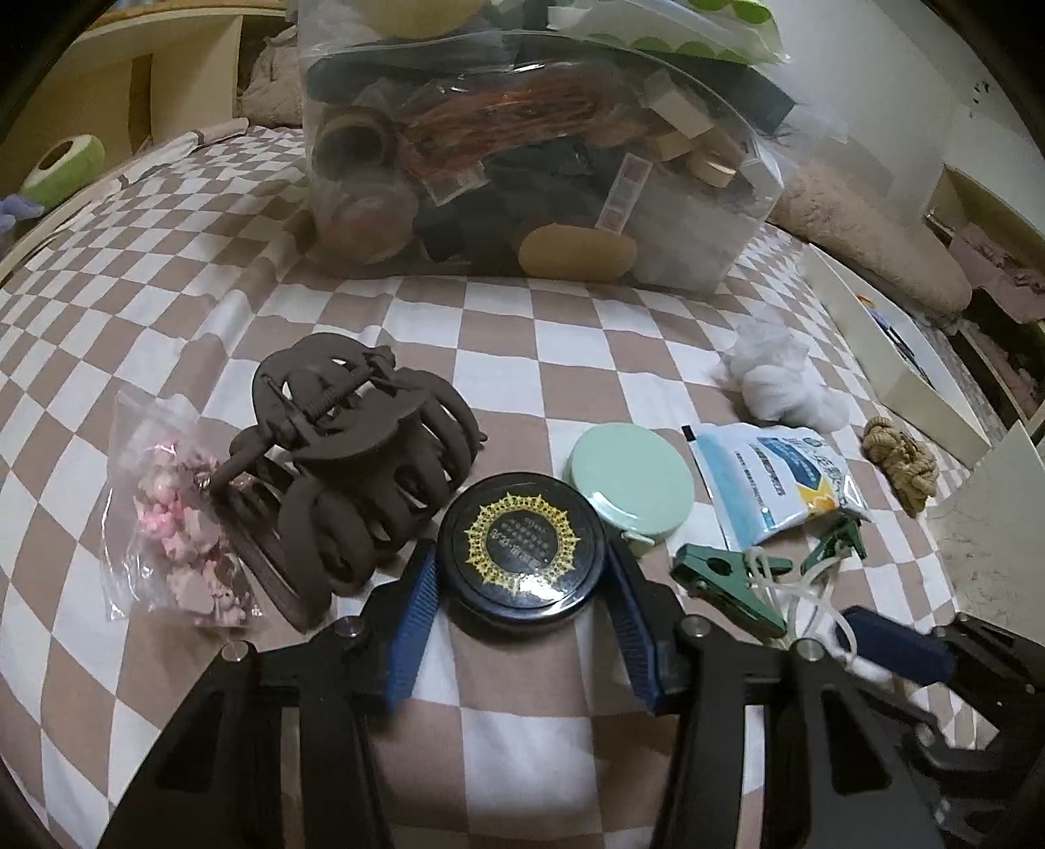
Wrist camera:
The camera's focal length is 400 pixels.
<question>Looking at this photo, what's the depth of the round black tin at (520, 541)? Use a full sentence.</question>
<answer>The camera is separated from the round black tin at (520, 541) by 11.0 centimeters.</answer>
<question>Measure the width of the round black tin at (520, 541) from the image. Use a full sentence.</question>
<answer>To grasp the round black tin at (520, 541), the gripper must open about 4.7 centimeters.</answer>
